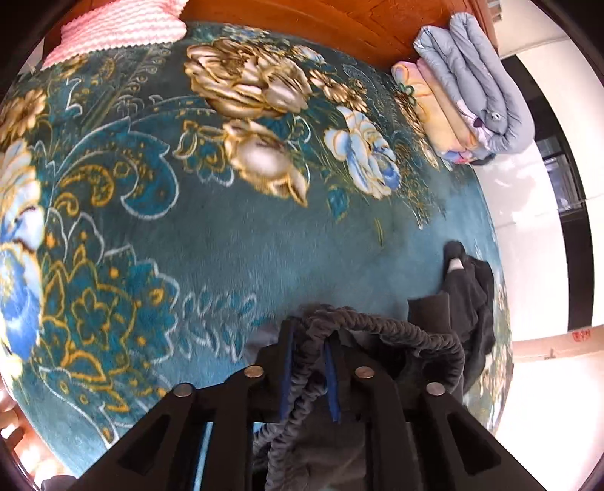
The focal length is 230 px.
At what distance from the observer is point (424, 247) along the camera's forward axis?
16.19 inches

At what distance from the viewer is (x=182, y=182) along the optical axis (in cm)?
17.8

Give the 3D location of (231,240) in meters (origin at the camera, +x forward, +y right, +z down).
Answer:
(0.198, -0.067, -0.022)

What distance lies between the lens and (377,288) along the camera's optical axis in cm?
30.1

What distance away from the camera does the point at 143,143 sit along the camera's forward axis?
15.5 cm

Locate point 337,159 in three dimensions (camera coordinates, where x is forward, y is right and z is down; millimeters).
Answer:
(312, 46, -155)

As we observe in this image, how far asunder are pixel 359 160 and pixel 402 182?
127mm

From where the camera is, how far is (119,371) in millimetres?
115

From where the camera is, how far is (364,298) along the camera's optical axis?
11.11 inches

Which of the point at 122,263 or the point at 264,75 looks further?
the point at 264,75

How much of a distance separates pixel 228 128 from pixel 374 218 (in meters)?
0.236

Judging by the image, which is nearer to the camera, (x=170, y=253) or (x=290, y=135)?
(x=170, y=253)

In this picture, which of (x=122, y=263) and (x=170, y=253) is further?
(x=170, y=253)

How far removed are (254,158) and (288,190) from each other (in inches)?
2.10

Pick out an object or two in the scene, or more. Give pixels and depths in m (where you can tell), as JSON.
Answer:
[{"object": "pink textured pillow", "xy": [125, 30]}, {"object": "bed", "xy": [234, 241], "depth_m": 0.200}]

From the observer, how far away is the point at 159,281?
152 millimetres

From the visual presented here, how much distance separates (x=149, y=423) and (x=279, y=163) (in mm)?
264

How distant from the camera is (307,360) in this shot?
104mm
